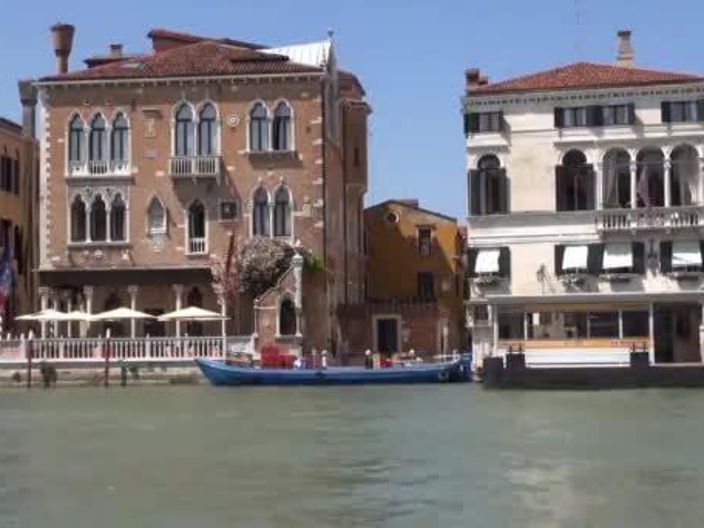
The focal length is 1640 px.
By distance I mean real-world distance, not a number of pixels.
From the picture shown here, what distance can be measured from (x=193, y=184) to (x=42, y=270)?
194 inches

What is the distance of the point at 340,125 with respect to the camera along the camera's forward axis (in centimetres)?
5019

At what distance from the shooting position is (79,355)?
42.8 meters

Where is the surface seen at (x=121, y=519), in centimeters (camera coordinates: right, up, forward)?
(-209, -232, 1483)

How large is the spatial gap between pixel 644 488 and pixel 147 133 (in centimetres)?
3139

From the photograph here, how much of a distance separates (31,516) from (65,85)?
32.4 meters

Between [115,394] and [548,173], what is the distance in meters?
13.3

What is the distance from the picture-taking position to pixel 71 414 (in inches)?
1169

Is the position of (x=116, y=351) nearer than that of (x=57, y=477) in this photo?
No

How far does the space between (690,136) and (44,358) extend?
17.9m

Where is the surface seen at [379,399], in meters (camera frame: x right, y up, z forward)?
(0.57, -2.87, 34.72)

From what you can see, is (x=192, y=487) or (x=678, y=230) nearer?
(x=192, y=487)

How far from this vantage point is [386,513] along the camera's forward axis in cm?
1514

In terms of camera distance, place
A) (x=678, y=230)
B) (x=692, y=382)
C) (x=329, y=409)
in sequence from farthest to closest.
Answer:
(x=678, y=230) → (x=692, y=382) → (x=329, y=409)

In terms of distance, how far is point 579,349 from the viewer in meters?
37.3

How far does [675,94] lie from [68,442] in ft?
80.3

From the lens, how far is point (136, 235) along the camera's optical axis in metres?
46.2

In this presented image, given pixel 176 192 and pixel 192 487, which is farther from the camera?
pixel 176 192

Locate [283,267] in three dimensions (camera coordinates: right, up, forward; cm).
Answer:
(-188, -11, 4486)

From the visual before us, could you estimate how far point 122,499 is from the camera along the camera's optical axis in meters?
16.2

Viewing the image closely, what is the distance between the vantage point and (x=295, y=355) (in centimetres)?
4283

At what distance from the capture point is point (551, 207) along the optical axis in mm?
43385

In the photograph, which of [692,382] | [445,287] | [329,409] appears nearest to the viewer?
[329,409]
